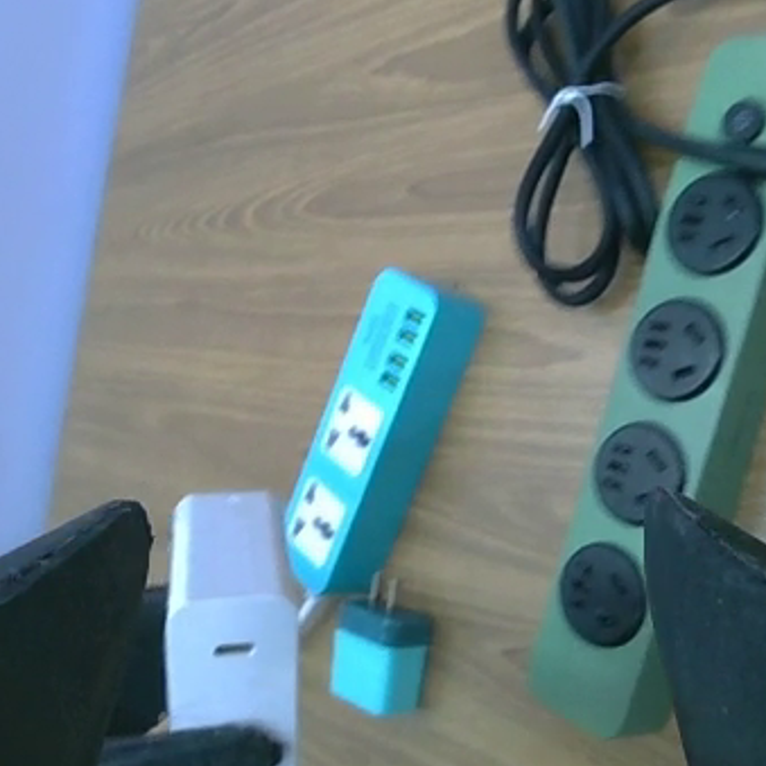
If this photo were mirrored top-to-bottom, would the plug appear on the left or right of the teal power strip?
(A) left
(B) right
A
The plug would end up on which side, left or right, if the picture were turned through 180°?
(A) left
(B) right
B
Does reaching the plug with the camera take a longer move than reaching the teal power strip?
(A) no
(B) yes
A
